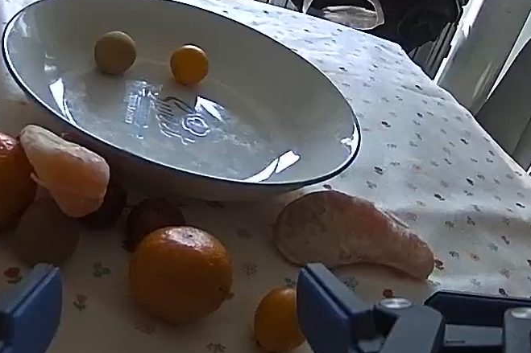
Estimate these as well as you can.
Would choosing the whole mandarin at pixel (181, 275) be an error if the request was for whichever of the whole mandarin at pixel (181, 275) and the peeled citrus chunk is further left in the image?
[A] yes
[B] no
[A]
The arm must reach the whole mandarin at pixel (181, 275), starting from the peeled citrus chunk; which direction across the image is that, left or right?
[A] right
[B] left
[A]
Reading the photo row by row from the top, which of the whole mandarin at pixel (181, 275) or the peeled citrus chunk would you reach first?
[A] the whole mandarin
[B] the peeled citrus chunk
[B]
